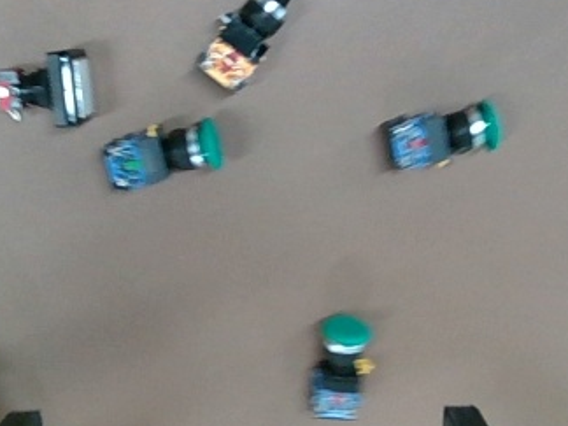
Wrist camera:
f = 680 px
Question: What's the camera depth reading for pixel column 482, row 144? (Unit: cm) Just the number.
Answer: 49.7

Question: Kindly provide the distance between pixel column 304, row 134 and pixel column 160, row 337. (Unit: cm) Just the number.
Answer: 19.4

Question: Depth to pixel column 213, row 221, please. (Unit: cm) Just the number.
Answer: 51.2

